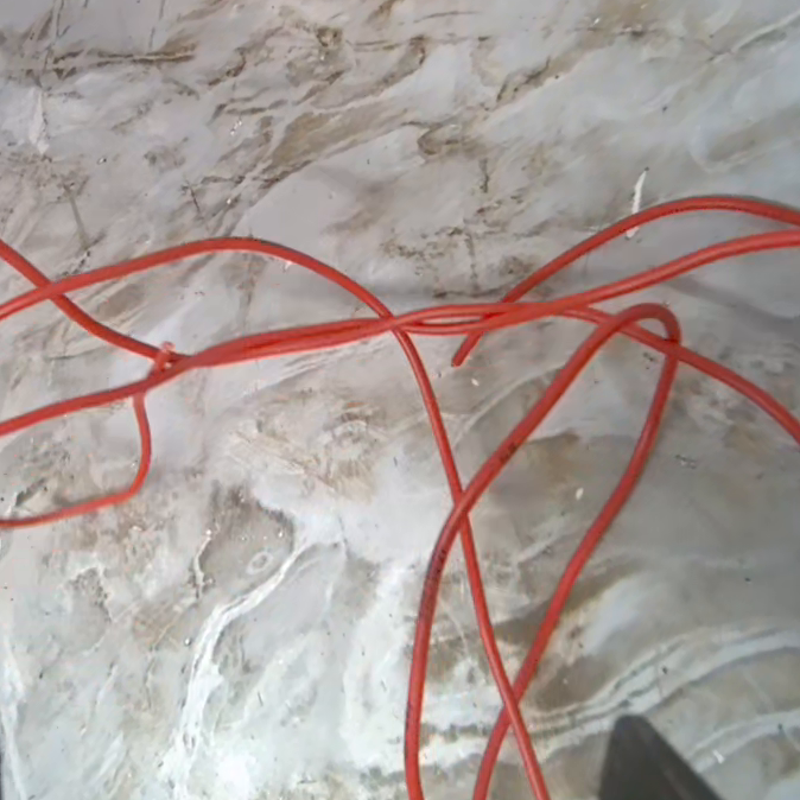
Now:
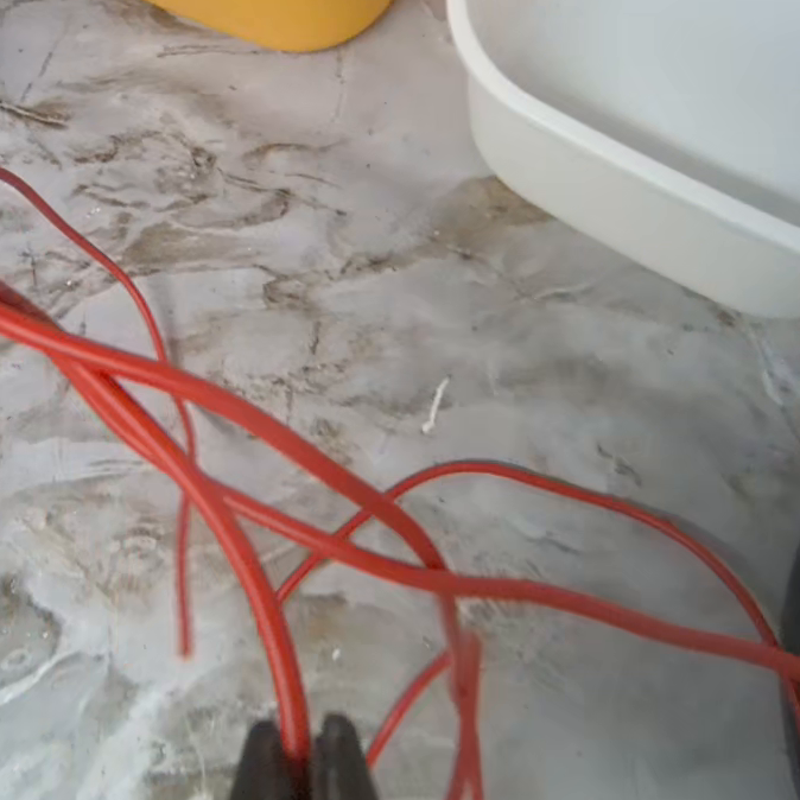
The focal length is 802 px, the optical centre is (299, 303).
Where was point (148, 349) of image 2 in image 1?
[316, 241]
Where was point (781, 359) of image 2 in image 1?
out of view
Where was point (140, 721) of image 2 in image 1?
[388, 598]
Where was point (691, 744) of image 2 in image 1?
out of view
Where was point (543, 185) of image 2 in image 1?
out of view
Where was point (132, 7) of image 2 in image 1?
out of view
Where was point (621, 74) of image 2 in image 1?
out of view
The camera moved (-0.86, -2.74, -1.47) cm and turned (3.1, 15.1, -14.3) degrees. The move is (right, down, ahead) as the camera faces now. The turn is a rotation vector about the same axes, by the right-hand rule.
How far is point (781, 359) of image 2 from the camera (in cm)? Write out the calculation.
Same point in image 1: out of view, so can't triangulate
Estimated depth ≈ 24.9 cm
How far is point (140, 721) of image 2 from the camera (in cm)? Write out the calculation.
Same point in image 1: (388, 598)
Lens distortion: small, but non-square pixels can throw off triangulation
Estimated depth ≈ 23.5 cm
